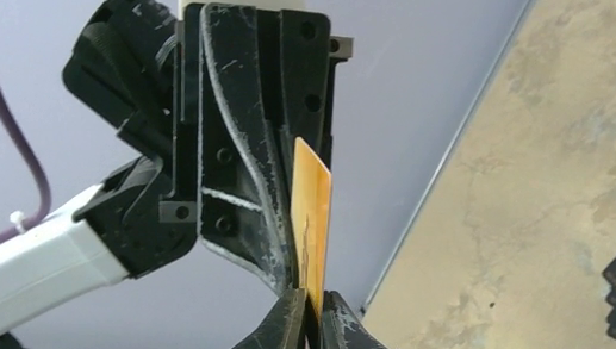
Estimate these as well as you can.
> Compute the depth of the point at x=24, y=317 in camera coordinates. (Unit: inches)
14.1 inches
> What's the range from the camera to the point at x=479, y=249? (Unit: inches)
19.8 inches
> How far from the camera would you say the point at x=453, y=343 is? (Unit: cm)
47.4 centimeters
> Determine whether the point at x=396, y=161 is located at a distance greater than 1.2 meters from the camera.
no
